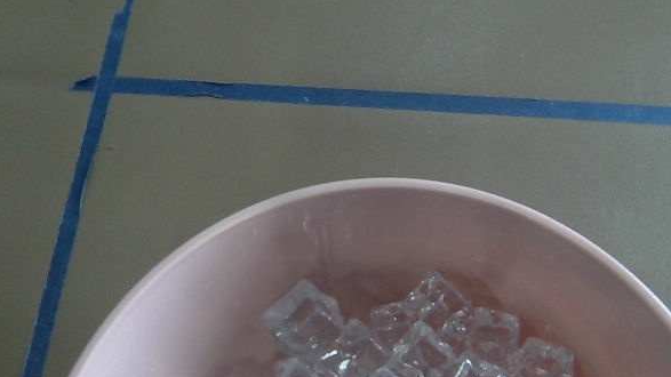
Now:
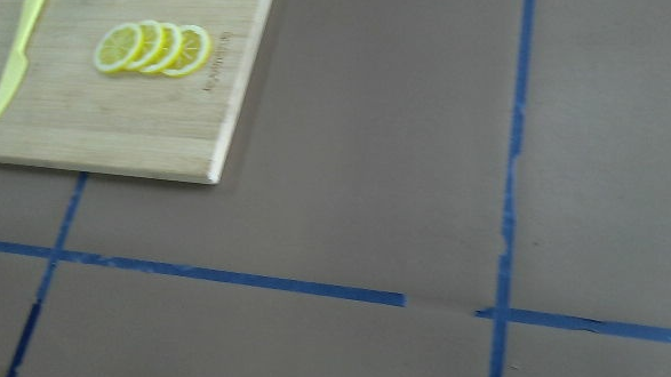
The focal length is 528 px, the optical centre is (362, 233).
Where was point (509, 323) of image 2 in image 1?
[113, 95]
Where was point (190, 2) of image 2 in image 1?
out of view
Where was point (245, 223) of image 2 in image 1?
out of view
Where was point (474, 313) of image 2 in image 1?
[73, 86]
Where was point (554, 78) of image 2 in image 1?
out of view
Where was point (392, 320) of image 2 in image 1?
out of view
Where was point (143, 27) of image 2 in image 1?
out of view
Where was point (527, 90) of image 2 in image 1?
out of view
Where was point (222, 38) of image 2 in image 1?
out of view
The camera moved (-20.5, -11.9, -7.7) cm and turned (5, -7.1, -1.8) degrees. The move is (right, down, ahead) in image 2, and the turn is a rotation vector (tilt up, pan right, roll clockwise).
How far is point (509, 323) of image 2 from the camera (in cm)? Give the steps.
In image 1: (113, 95)
Lens distortion: small
Without the rotation = (113, 95) rotated by (-5, 7.1, 1.8) degrees = (196, 142)
Shift in x = 196 - 509 = -313 px
Pixels from centre = 196 - 362 = -166 px
Depth = (focal length * move right - pixels from centre * move ahead) / shift = (528 * (-20.5) - (-166) * (-7.7)) / (-313) = (-10824 - 1278.2) / (-313) = -12102.2 / (-313) = 38.7 cm
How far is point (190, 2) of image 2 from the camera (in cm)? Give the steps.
In image 1: out of view, so can't triangulate
Depth ≈ 54.1 cm
